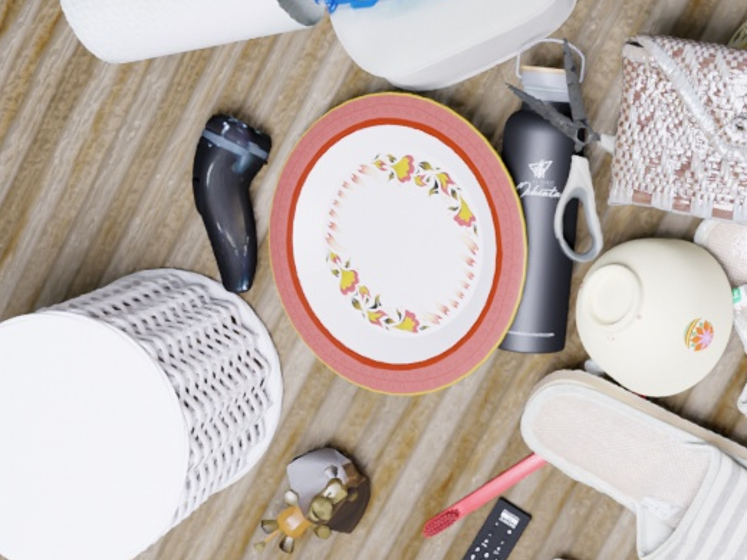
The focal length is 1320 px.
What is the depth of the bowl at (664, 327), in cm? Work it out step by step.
Opposite edges: (574, 317), (733, 317)
True size across the view ≈ 11.4 cm
Size in pixels = 733 - 574 = 159 px
Distance from the camera = focal length · true size / size in pixels = 1320 · 11.4 / 159 = 94.6 cm
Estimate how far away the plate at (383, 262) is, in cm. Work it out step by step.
Opposite edges: (398, 91), (398, 396)
True size across the view ≈ 23.2 cm
Size in pixels = 396 - 91 = 305 px
Distance from the camera = focal length · true size / size in pixels = 1320 · 23.2 / 305 = 100.4 cm
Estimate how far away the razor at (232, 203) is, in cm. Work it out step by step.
Opposite edges: (241, 119), (222, 284)
True size across the view ≈ 13.0 cm
Size in pixels = √((241 - 222)² + (284 - 119)²) = 166 px
Distance from the camera = focal length · true size / size in pixels = 1320 · 13.0 / 166 = 103.4 cm
